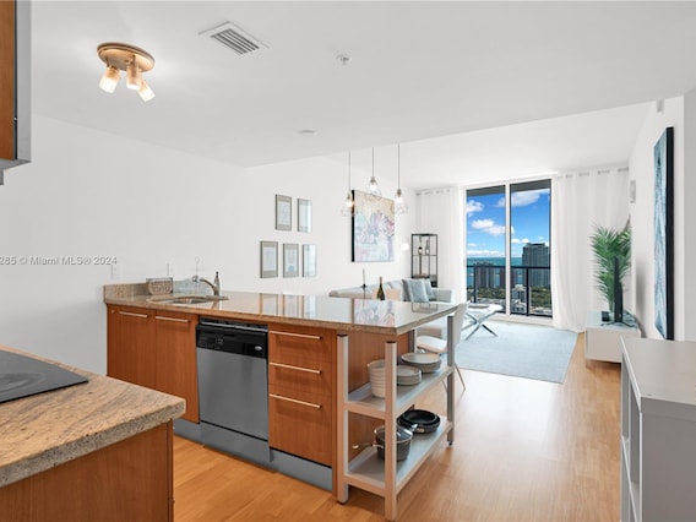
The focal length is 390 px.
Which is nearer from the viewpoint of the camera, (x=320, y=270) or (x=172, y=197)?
(x=172, y=197)

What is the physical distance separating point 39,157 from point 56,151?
12 cm

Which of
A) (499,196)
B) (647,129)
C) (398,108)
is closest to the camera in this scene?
(398,108)

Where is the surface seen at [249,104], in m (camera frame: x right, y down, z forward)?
(-0.63, -1.00, 2.48)

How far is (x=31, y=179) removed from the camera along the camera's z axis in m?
2.60

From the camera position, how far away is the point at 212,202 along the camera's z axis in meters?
3.79

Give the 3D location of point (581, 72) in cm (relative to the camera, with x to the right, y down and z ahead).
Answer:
(124, -100, 203)

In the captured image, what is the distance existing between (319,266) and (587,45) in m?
3.86

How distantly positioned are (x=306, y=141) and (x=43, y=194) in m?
1.93

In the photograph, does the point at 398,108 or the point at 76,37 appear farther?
the point at 398,108

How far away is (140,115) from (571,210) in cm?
628

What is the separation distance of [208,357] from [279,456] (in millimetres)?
752

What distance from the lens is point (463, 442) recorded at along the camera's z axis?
100 inches

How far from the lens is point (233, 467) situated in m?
2.30

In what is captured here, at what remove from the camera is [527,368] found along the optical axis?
4.22 meters

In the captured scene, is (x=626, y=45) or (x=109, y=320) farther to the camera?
(x=109, y=320)

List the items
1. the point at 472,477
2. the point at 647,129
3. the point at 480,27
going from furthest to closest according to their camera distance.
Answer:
1. the point at 647,129
2. the point at 472,477
3. the point at 480,27

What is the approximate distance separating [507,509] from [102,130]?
362cm

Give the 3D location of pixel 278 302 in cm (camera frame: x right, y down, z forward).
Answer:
(-49, 29, 276)

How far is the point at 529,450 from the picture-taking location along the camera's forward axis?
244 centimetres

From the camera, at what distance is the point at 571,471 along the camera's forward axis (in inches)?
86.4

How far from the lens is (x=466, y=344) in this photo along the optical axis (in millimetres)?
5239

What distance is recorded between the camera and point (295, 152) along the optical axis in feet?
11.8
